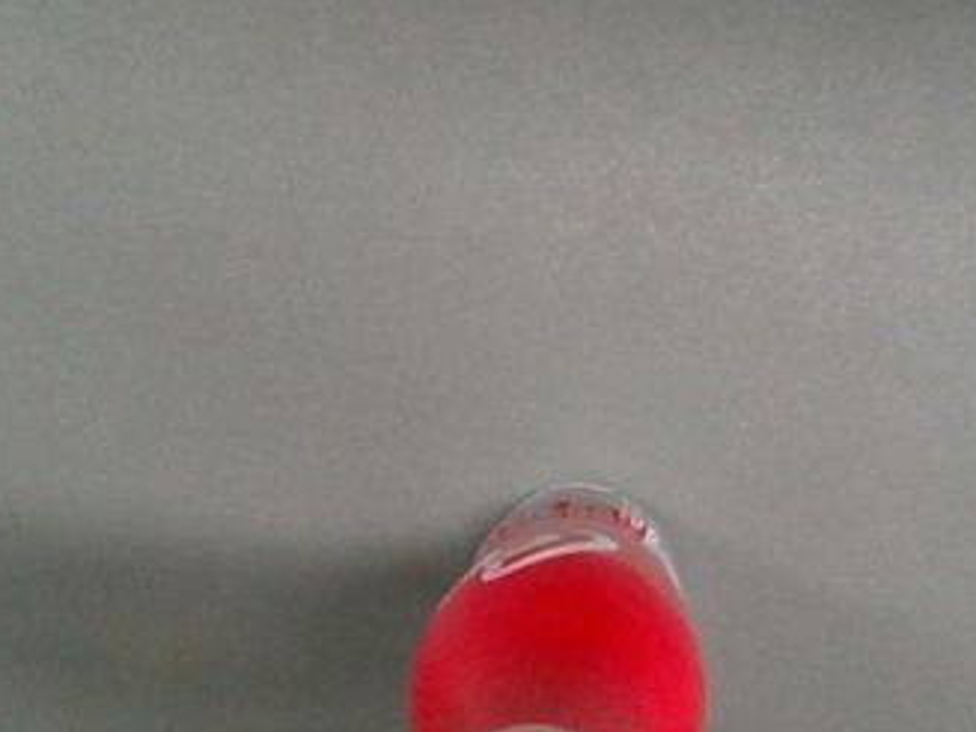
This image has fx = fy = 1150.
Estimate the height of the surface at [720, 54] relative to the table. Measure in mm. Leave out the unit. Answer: 0
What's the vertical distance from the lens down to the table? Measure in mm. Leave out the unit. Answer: 293
